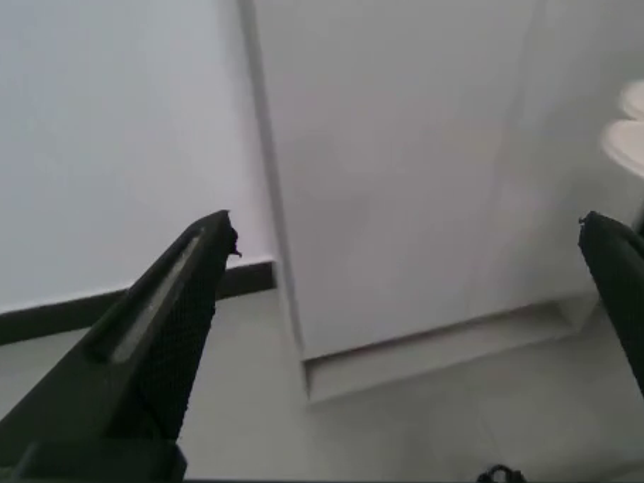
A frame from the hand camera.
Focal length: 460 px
Tell me how far into the scene pixel [33, 70] sits, measured from the camera. Report lengths in cm. Reply in plain English.
Close to 55.9 centimetres.
Distance from pixel [289, 112] to pixel [360, 46], in cm? Reply in plain English.
Approximately 7.5 centimetres.
How far into the scene is pixel [394, 191], counting from the camera, in cm? Reply in plain English.
Its depth is about 45.4 centimetres.
